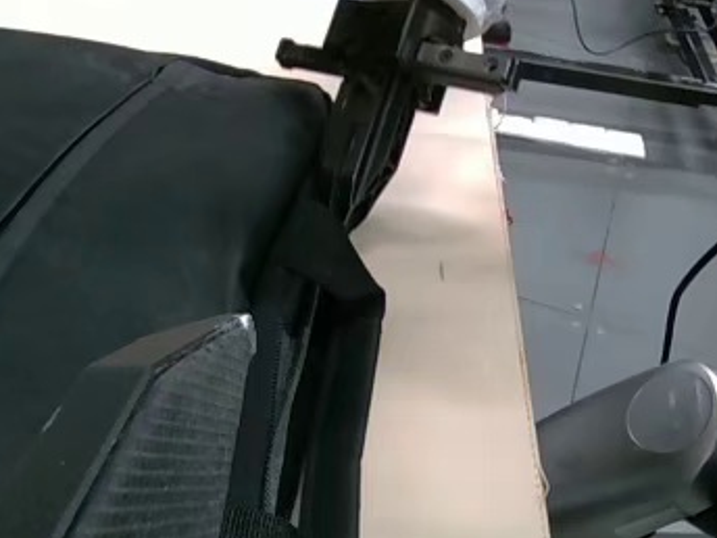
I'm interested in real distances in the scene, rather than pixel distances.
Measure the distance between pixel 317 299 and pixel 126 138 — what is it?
10.5 centimetres

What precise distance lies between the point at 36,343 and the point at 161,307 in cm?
3.7

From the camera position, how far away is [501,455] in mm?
272

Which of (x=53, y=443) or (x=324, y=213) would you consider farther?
(x=324, y=213)

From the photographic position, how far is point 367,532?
0.826 feet

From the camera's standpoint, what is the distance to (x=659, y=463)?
472 mm

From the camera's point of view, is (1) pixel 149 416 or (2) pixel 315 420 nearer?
(1) pixel 149 416

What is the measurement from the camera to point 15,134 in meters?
0.335

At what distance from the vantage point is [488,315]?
31.9 centimetres

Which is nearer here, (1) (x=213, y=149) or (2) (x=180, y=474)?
(2) (x=180, y=474)

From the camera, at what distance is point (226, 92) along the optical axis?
14.26 inches

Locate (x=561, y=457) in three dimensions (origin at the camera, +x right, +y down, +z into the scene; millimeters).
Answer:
(137, 128, 545)

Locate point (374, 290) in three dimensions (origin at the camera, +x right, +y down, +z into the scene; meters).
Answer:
(0.006, 0.008, 0.298)

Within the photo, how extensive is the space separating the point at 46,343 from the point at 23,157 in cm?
10.2

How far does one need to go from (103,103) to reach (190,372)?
295 mm

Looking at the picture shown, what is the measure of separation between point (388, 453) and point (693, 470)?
0.261 m

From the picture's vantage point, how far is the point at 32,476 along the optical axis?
6.8cm

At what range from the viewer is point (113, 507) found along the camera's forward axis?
67mm

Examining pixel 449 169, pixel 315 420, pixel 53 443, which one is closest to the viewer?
pixel 53 443

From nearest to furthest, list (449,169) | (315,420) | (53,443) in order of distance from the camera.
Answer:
1. (53,443)
2. (315,420)
3. (449,169)

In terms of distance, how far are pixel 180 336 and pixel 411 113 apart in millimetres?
275

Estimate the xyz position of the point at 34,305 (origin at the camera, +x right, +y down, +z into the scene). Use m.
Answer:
(-0.098, 0.011, 0.262)

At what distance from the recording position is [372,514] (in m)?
0.257
